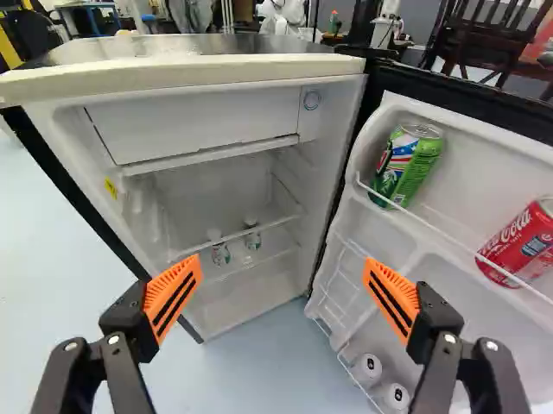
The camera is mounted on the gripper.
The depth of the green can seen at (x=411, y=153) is 25.9 centimeters.
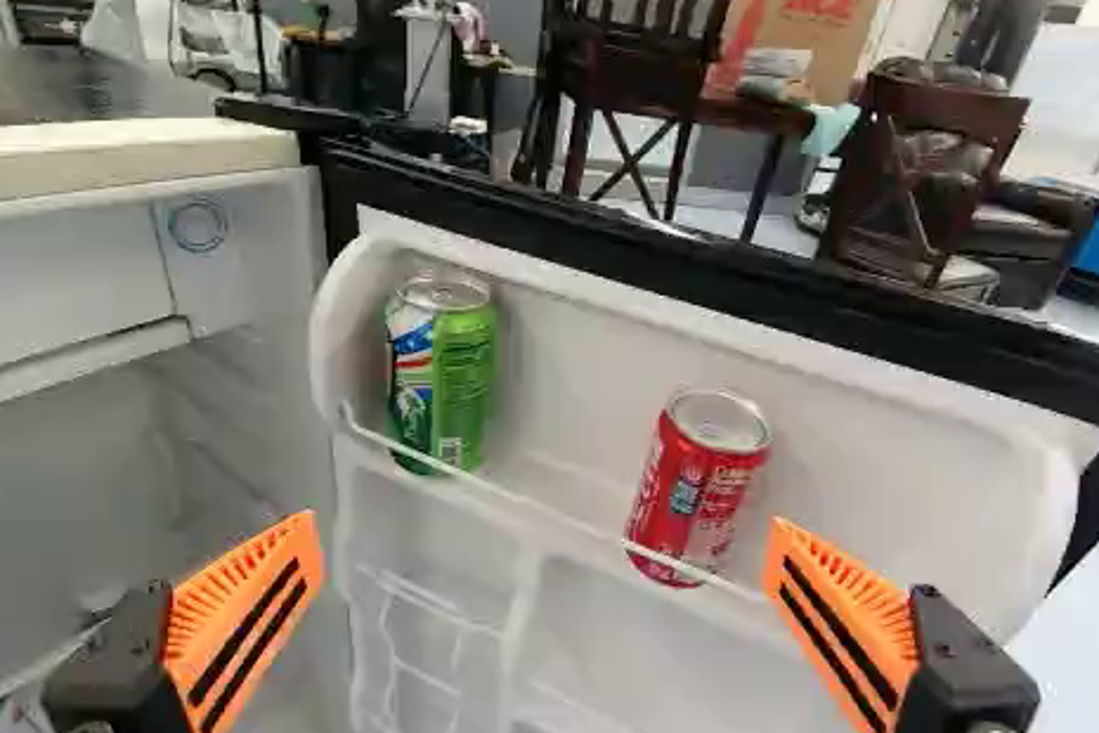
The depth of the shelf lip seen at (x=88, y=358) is 38.7 centimeters.
